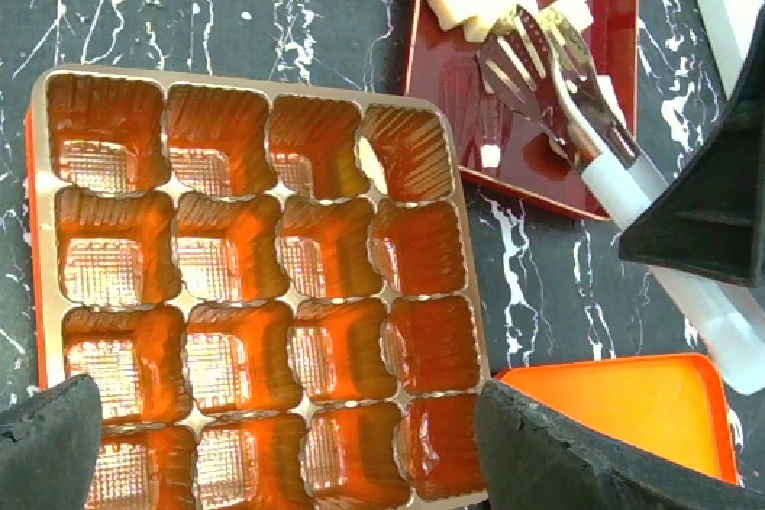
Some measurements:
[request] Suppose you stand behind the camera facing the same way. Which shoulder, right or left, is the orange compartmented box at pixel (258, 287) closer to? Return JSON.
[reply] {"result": "left"}
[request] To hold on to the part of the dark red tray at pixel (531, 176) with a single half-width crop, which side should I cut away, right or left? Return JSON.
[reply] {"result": "left"}
